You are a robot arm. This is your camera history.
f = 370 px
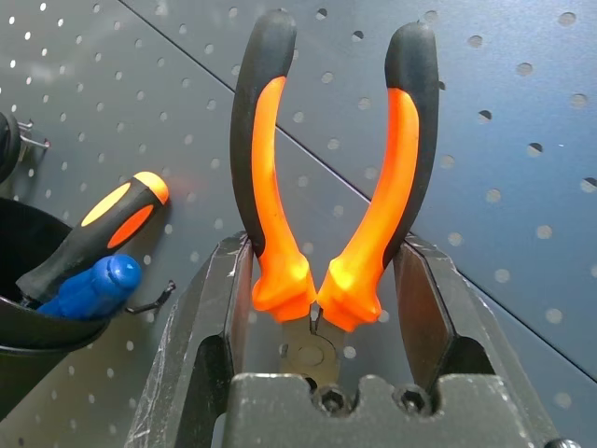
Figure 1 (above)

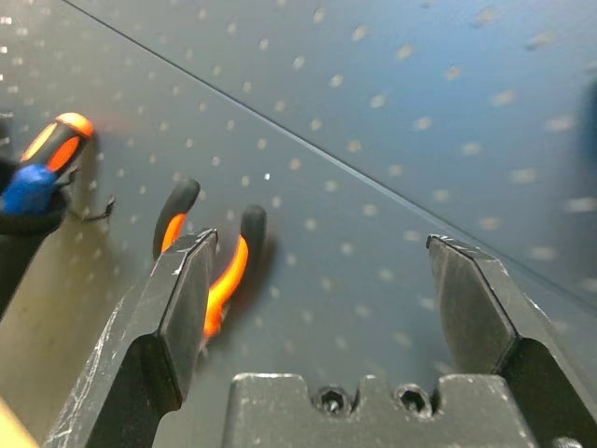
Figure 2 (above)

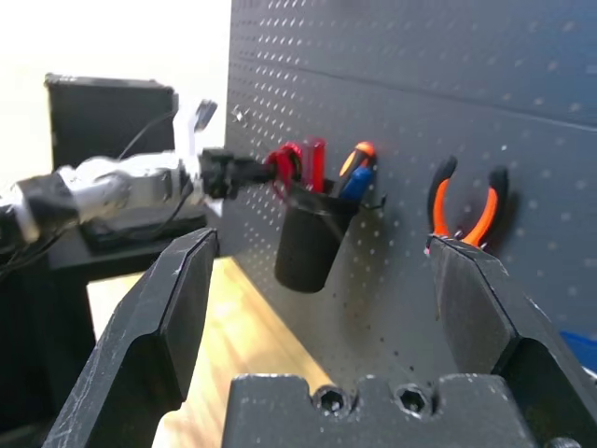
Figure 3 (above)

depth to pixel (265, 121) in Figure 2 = 0.212 metres.
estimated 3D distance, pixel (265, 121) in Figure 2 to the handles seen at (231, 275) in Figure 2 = 0.090 metres.
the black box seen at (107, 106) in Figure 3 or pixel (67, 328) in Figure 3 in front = Pixel (67, 328) in Figure 3.
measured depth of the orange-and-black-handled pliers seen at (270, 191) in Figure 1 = 0.115 metres.
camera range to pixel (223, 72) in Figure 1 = 0.211 metres.
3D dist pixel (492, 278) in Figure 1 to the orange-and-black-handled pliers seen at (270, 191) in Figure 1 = 0.105 metres.
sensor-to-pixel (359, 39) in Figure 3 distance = 0.414 metres.
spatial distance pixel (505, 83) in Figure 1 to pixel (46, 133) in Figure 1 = 0.292 metres.
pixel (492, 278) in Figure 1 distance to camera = 0.155 metres.
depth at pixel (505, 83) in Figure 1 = 0.161 metres.
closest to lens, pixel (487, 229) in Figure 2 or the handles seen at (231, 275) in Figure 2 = Pixel (487, 229) in Figure 2.
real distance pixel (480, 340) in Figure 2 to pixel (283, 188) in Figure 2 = 0.140 metres.
